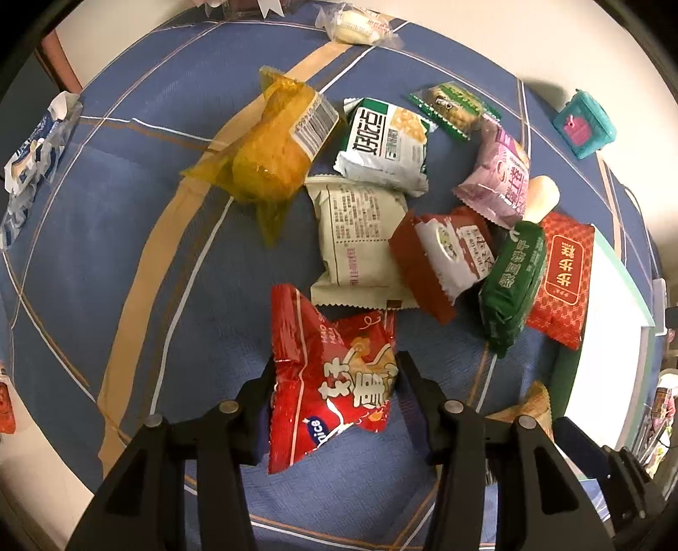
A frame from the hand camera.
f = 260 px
further back: the spot at pixel (186,133) or the spot at pixel (140,323): spot at pixel (186,133)
sensor-to-spot at pixel (296,253) distance (millimeters): 145
lens-to-spot at pixel (116,276) distance (millimeters): 130
the spot at pixel (431,482) distance from viewpoint (millimeters): 130
estimated depth of the spot at pixel (204,218) (millimeters): 143
distance from the spot at pixel (116,276) to the spot at pixel (140,323) (millimeters): 41
the spot at pixel (543,313) depth value (millimeters): 141
